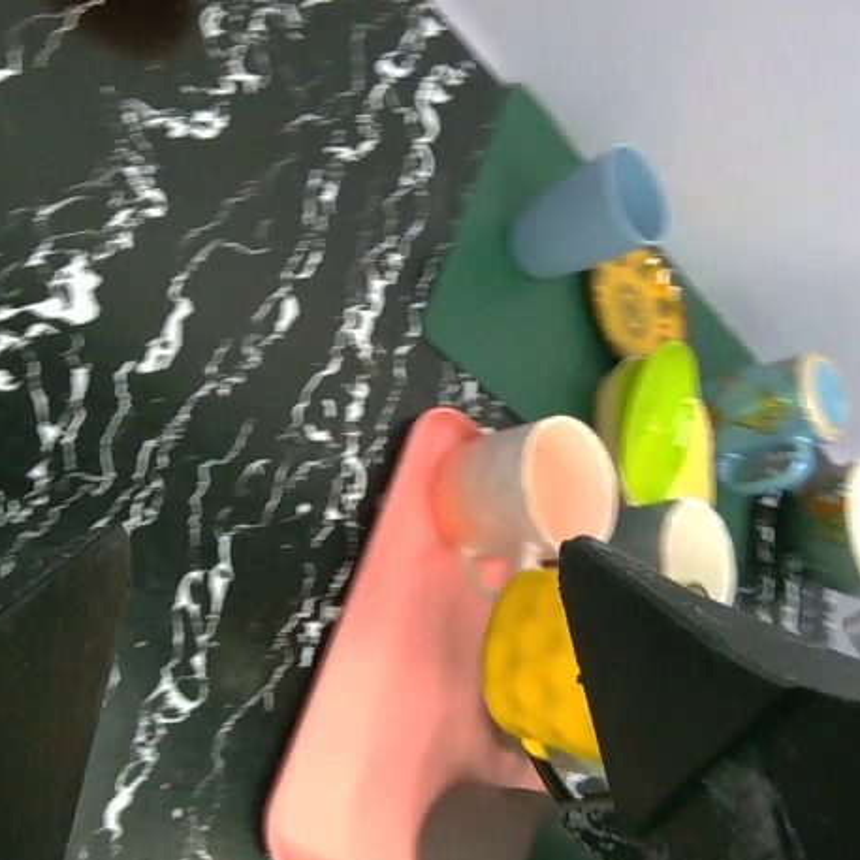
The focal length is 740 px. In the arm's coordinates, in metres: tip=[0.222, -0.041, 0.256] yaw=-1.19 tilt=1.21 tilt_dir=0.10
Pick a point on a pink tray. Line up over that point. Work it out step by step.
Pink tray: pixel (396, 729)
Spot straight below the gripper: (37, 603)
Gap right in the image ≈ 0.216 m
Gap up in the image ≈ -0.067 m
Image right, in the arm's axes = (cos(yaw), sin(yaw)) = (cos(-1.19), sin(-1.19)) = (0.372, -0.928)
Image up, in the arm's axes = (-sin(yaw), cos(yaw)) = (0.928, 0.372)
Move = gap right · image right + gap up · image up = 0.216 · (0.372, -0.928) + (-0.067) · (0.928, 0.372) = (0.018, -0.225) m
Target = tip + move = (0.222, -0.041) + (0.018, -0.225) = (0.240, -0.266) m
Distance to move = √(0.018² + (-0.225)²) = 0.226 m
Lined up before the move (within 0.02 m)? 0.226 ≥ 0.02, so no
